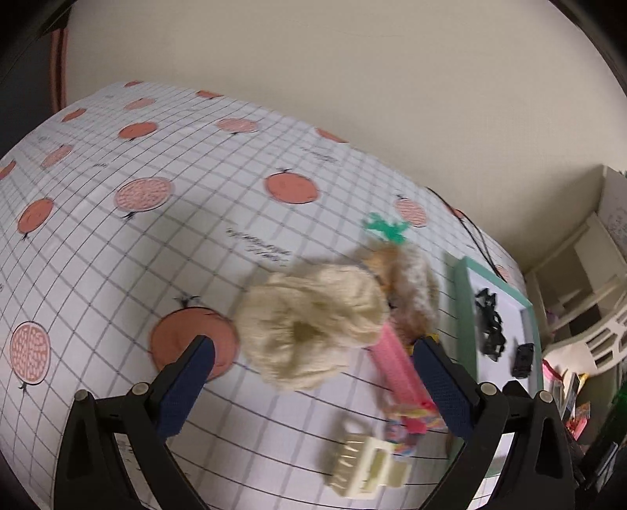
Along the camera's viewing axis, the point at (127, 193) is 7.9 in out.
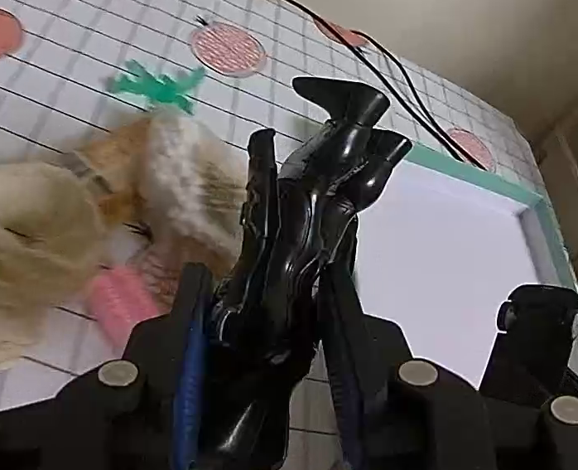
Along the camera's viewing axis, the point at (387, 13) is 20.1 in out.
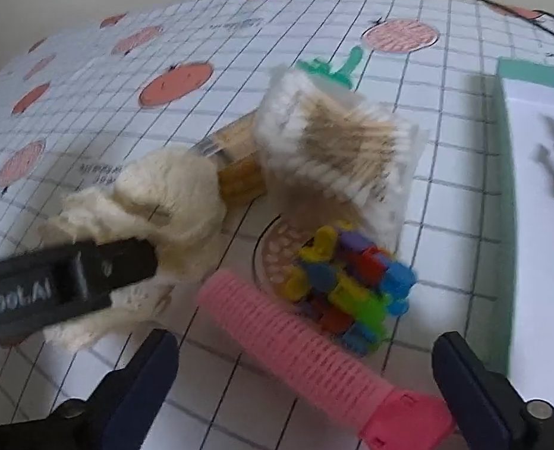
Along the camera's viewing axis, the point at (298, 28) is 12.1 in out.
